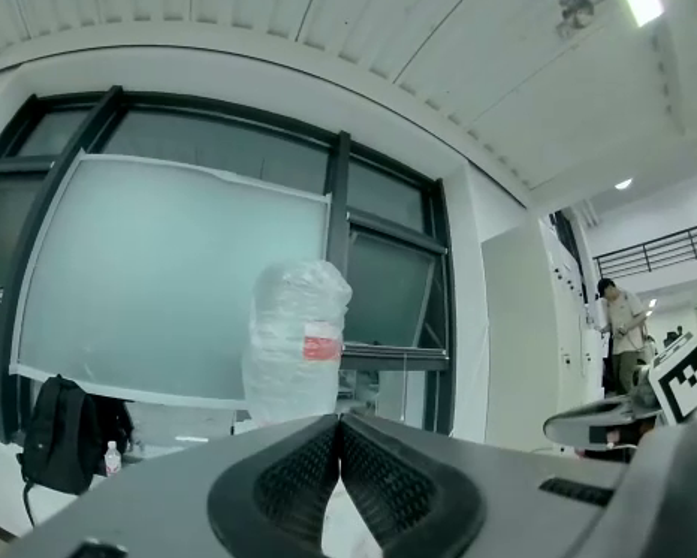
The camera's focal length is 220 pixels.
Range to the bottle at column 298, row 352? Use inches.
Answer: Roughly 19.4 in from the viewpoint.
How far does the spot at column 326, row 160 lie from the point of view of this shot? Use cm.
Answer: The depth is 155.0 cm.
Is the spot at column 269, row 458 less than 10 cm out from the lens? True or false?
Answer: True
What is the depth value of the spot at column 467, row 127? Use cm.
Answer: Looks like 164.3 cm.
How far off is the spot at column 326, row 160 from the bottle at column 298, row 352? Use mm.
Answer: 1475 mm
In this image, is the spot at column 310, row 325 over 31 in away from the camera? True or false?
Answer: False
